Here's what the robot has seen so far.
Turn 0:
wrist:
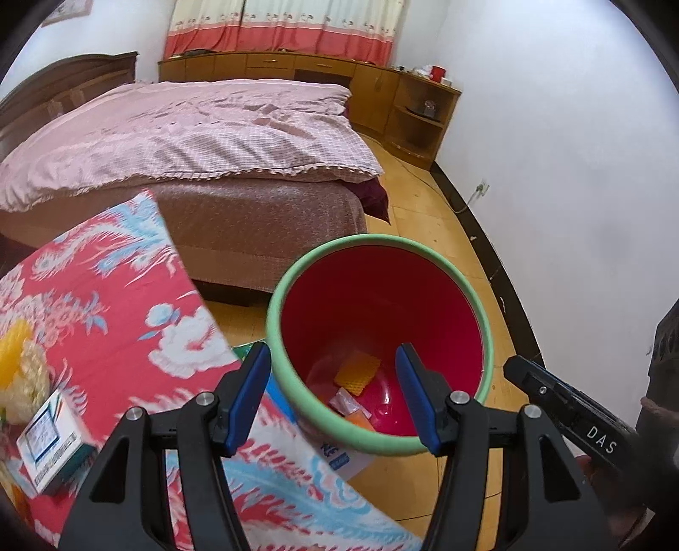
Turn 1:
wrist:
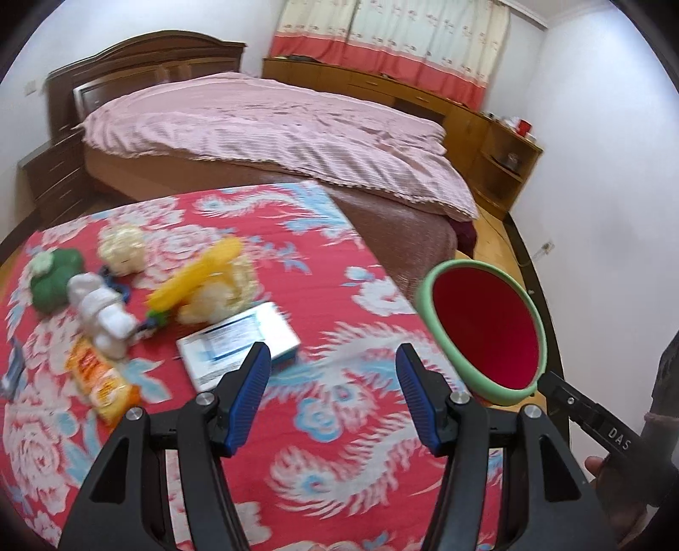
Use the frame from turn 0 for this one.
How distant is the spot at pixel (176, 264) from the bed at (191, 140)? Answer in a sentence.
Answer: The distance separating the bed at (191, 140) and the spot at pixel (176, 264) is roughly 19.9 inches.
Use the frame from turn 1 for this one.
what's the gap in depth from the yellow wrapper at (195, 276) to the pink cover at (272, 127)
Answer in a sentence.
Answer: The range offset of the pink cover at (272, 127) beyond the yellow wrapper at (195, 276) is 24.8 inches.
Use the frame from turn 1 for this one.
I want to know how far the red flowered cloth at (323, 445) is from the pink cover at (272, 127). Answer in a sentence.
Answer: From the red flowered cloth at (323, 445) to the pink cover at (272, 127) it is 37.3 inches.
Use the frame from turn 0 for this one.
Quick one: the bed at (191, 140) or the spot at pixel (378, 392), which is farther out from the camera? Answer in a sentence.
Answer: Of the spot at pixel (378, 392) and the bed at (191, 140), the one farther from the camera is the bed at (191, 140).
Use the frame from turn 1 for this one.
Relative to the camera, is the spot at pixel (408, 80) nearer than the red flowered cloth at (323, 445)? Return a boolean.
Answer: False
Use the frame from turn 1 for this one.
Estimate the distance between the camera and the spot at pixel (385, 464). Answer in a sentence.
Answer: Measured from the camera, the spot at pixel (385, 464) is 6.4 inches away.
